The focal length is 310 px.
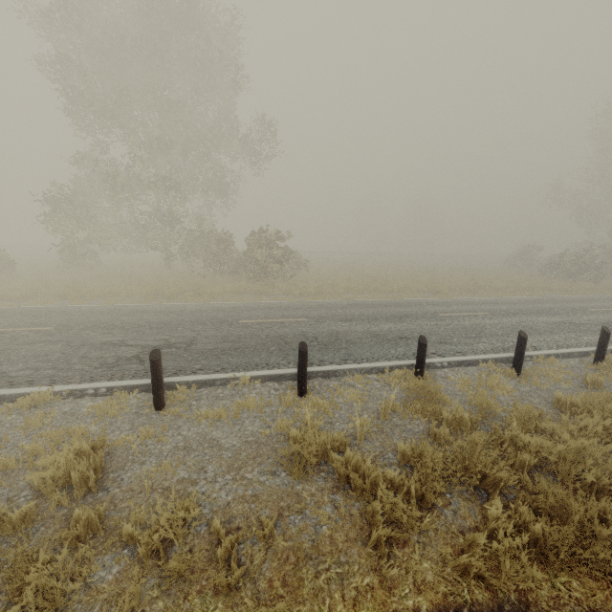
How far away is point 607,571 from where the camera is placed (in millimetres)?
2912

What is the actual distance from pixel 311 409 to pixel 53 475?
3.53 m

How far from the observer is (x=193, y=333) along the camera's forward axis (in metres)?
8.63

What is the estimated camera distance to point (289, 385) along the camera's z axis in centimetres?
608

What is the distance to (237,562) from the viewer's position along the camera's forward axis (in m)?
2.97

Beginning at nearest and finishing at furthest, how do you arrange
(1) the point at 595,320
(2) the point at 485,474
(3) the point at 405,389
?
1. (2) the point at 485,474
2. (3) the point at 405,389
3. (1) the point at 595,320

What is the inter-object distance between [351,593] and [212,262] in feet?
65.0

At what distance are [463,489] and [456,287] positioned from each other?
18.2 metres

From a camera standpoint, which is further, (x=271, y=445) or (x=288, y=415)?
(x=288, y=415)

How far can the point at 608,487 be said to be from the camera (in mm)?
3754

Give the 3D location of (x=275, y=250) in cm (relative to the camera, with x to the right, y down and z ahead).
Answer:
(-189, -352, 1923)

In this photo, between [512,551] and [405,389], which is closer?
[512,551]

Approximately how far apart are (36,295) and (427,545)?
677 inches

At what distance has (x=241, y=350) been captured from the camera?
7.59 metres

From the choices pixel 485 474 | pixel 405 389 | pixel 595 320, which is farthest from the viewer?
pixel 595 320

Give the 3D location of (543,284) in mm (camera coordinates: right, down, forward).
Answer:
(16745, -1516, 21562)

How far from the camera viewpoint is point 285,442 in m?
4.60

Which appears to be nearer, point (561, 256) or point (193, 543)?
point (193, 543)

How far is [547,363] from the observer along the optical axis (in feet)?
25.3

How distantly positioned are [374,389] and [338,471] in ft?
8.77

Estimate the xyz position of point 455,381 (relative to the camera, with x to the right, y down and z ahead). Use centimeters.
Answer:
(331, 166, 677)

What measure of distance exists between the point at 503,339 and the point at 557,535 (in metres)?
6.99
